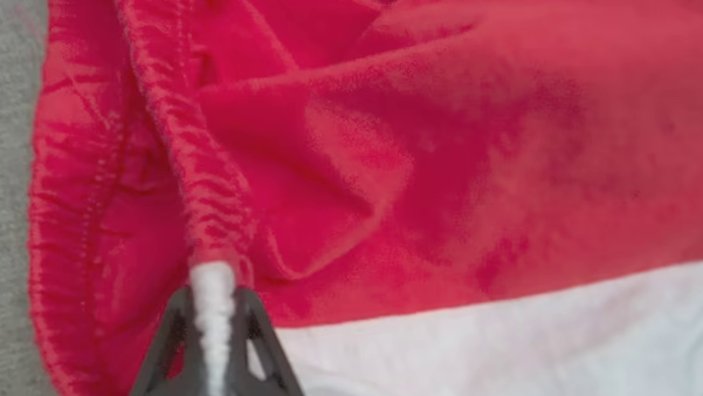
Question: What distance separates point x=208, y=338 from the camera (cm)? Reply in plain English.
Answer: Depth: 8.2 centimeters.

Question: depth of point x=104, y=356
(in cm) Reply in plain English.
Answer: 9.9 centimeters or so.

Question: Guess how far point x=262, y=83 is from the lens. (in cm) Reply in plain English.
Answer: Its depth is about 11.0 centimeters.

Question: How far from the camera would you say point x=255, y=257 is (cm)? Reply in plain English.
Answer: Roughly 10.9 centimeters.

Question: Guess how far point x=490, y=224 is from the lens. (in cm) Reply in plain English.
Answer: Looks like 12.0 centimeters.

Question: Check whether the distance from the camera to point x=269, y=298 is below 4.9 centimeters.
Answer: No

